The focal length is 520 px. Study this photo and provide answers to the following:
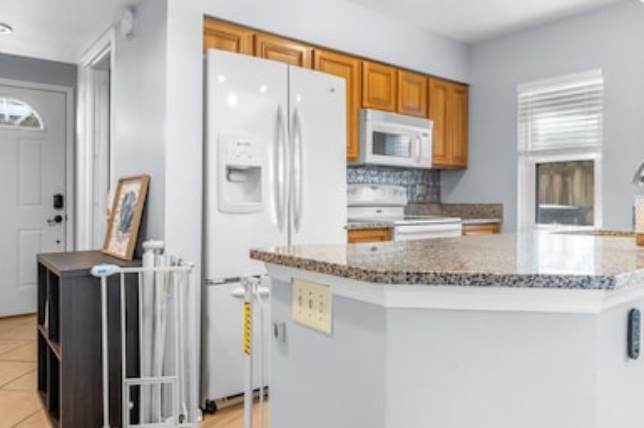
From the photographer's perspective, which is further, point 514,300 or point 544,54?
point 544,54

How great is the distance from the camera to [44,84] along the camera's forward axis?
15.1ft

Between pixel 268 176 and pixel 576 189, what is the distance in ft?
8.70

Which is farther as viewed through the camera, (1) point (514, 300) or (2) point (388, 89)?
(2) point (388, 89)

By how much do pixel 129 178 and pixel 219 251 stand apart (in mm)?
802

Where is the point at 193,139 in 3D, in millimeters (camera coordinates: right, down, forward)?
(-689, -399, 2742)

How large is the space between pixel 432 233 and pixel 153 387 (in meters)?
2.30

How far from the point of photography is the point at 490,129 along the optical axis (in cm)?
459

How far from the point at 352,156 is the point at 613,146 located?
6.21 ft

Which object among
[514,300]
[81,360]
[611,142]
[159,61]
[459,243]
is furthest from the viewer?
[611,142]

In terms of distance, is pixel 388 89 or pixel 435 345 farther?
pixel 388 89

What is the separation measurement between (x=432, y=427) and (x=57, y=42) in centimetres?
396

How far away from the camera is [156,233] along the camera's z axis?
2.76m

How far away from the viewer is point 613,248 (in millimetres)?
1805

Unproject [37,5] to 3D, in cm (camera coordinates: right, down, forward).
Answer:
(-175, -128, 312)

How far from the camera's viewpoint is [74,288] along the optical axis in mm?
2308

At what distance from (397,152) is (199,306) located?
79.5 inches

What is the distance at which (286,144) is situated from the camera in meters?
2.91

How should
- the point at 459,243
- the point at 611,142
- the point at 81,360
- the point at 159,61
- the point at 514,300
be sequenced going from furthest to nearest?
the point at 611,142
the point at 159,61
the point at 81,360
the point at 459,243
the point at 514,300

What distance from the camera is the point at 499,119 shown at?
4.54m

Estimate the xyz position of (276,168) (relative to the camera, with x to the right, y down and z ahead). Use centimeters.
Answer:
(-25, -26, 288)

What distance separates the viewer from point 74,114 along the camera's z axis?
4.80 metres

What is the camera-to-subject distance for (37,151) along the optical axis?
465cm
